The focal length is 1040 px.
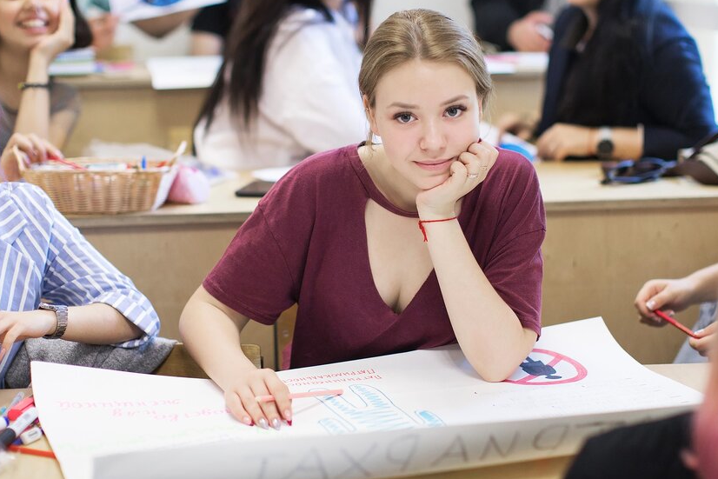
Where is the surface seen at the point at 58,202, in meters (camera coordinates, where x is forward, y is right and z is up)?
(2.31, -0.66, 0.08)

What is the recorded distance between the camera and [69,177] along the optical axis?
227 cm

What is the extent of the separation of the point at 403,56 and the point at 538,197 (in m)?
0.28

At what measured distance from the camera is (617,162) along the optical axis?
2762 mm

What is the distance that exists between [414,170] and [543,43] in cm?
268

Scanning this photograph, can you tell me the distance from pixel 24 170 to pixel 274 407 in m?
1.29

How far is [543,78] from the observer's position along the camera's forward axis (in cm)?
346

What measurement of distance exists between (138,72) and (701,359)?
2.07 m

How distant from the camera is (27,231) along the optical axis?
158 centimetres

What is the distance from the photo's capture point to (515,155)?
148 centimetres

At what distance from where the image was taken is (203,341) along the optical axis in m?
1.37

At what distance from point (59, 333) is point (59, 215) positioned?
23 cm

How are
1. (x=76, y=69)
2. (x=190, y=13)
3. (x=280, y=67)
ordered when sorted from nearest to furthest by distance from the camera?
(x=280, y=67) < (x=76, y=69) < (x=190, y=13)

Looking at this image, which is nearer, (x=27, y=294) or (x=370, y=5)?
(x=27, y=294)

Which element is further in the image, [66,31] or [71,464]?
[66,31]

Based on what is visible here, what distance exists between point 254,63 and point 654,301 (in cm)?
142

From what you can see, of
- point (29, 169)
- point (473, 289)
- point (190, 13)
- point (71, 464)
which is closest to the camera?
point (71, 464)

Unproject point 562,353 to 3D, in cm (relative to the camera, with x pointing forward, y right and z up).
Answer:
(139, 27, -15)

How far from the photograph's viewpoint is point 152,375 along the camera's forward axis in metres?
1.32

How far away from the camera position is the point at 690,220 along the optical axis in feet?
7.89

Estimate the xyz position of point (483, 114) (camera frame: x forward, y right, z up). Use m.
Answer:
(1.49, 0.18, 0.18)

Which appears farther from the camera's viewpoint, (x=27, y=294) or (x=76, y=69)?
(x=76, y=69)

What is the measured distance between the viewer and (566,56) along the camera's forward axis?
2981 millimetres
